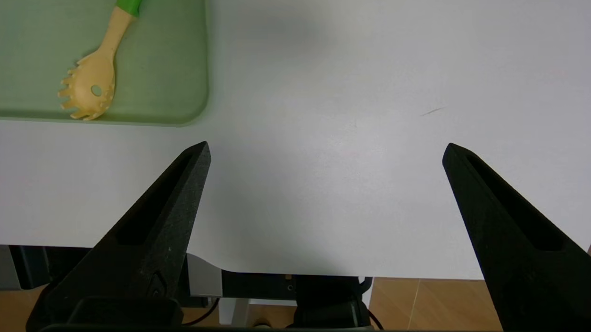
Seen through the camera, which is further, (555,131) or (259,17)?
(555,131)

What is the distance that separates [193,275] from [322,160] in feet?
0.981

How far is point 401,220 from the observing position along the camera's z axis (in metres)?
0.319

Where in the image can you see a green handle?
(129, 4)

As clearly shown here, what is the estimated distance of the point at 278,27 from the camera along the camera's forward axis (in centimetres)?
25.7

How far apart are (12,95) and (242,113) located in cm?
20.6

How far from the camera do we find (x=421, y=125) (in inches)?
11.20

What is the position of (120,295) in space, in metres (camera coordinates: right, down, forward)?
(-0.037, 0.028, 0.065)

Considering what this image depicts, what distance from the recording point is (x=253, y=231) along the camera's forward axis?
0.324 metres

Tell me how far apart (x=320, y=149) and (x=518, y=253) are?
226mm

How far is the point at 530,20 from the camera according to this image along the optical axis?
0.254 m

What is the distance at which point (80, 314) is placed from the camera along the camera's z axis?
0.061m

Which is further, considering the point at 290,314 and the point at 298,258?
the point at 290,314

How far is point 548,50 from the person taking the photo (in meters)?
0.262

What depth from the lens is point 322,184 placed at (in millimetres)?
306

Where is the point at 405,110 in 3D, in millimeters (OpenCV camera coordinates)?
(102, -51, 280)

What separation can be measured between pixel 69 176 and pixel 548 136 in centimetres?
47.0

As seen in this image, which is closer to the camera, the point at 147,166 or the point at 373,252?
the point at 147,166
